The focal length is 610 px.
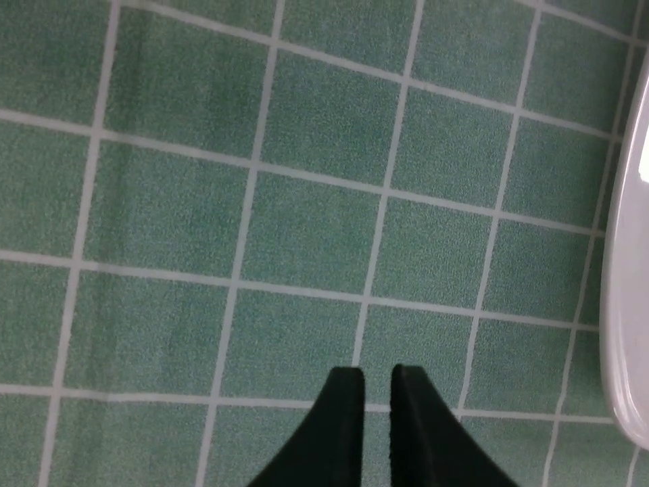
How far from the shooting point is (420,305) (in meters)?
0.23

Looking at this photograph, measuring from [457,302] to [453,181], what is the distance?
4.7 cm

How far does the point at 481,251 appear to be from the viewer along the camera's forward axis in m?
0.24

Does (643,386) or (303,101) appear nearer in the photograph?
(303,101)

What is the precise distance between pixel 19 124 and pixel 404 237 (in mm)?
131

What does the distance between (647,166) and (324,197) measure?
0.13 meters

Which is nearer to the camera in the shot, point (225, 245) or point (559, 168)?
point (225, 245)

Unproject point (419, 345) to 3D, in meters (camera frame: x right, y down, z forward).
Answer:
(0.037, 0.039, 0.234)

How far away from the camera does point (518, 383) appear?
0.822ft

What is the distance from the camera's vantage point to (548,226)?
0.25 metres

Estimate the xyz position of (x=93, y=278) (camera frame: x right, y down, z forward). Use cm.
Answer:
(-7.2, 1.1, 19.5)

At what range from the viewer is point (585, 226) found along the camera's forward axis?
254 mm

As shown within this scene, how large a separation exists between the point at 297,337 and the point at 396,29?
0.12 metres

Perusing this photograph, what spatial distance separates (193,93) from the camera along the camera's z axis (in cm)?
19.9

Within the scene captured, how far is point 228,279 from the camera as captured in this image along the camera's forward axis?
208mm

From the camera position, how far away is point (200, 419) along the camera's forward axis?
0.21m

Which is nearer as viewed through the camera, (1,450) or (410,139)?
(1,450)

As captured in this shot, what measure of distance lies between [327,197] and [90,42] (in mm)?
88

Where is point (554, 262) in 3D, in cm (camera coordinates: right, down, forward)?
(9.6, 0.8, 25.0)

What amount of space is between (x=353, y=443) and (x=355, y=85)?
0.15 m

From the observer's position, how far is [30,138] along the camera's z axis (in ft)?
0.61
